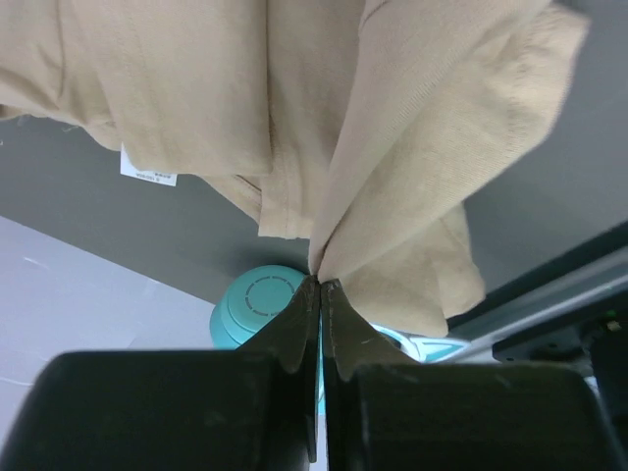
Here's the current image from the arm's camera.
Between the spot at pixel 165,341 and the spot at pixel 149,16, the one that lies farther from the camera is the spot at pixel 165,341.
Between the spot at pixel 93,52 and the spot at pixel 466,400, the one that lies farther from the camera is the spot at pixel 93,52.
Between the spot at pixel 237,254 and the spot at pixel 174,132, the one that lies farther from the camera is the spot at pixel 237,254.
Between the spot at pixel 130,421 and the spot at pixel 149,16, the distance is 170 millimetres.
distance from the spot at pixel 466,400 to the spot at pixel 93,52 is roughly 193 millimetres
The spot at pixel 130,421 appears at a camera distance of 31 millimetres.
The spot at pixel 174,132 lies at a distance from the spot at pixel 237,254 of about 130 millimetres.
